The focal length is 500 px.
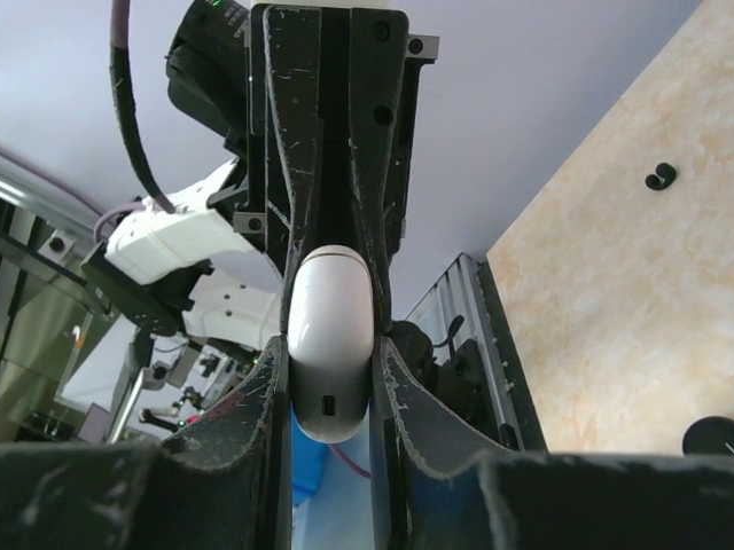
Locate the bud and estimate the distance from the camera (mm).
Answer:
(660,175), 473 mm

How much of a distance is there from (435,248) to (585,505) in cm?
79.8

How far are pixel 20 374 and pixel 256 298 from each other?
4987 mm

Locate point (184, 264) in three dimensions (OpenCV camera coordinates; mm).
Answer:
(-163, -10, 435)

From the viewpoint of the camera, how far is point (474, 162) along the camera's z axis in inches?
29.22

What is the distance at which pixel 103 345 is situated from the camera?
3.430 metres

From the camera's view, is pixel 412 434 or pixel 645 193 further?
pixel 645 193

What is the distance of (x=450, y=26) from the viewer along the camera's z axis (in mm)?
648

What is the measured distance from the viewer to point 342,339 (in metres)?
0.121

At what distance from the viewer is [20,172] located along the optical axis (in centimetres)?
78.1

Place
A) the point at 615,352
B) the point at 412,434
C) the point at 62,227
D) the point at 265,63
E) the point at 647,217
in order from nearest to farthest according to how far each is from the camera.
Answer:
1. the point at 412,434
2. the point at 265,63
3. the point at 615,352
4. the point at 647,217
5. the point at 62,227

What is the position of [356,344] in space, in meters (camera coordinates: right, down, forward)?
(-0.003, 0.017, 0.122)

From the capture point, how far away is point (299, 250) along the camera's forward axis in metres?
0.158

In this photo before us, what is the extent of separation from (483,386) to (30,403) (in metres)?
5.187

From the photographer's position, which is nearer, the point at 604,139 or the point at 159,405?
the point at 604,139

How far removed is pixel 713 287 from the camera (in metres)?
0.375

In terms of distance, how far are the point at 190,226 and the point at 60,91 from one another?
1.655ft

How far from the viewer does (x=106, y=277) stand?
46.0cm
